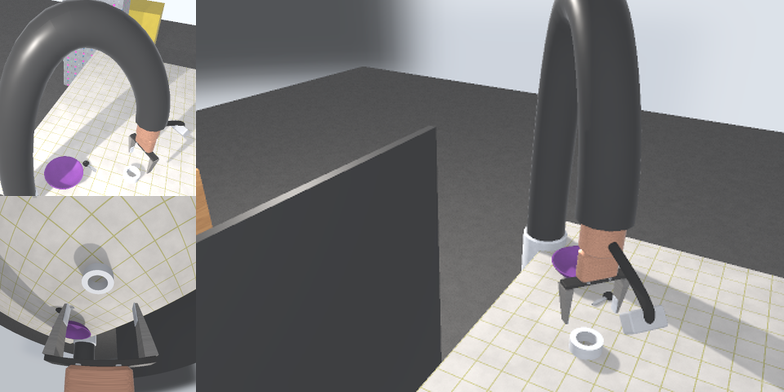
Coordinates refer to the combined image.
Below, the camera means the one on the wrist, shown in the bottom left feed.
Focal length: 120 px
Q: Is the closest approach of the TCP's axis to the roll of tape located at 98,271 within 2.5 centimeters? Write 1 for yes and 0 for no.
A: 1
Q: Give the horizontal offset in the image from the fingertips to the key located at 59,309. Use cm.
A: About 11.3 centimeters left, I think.
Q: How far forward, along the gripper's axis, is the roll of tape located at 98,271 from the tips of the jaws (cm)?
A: That'd be 5.2 centimeters.
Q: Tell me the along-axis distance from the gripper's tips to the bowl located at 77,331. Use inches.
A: Still 2.7 inches.
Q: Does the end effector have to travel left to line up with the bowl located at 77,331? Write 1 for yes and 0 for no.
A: 1
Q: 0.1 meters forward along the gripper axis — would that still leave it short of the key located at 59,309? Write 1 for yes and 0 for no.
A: 0
